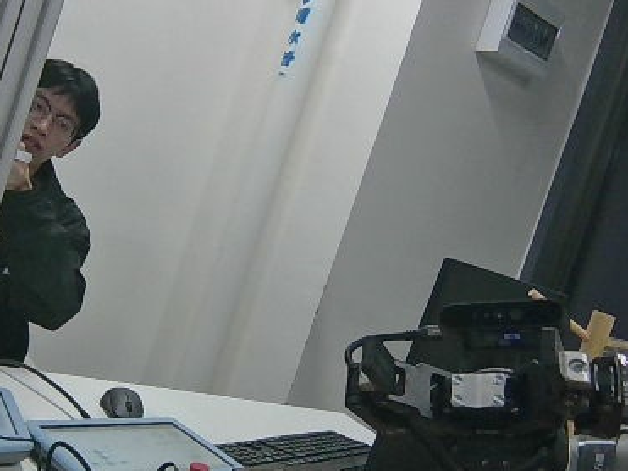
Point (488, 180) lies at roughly 3.01 m from the camera.
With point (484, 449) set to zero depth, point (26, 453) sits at 0.47 m.
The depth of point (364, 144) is 2.63 m.
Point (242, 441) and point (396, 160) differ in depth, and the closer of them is point (242, 441).
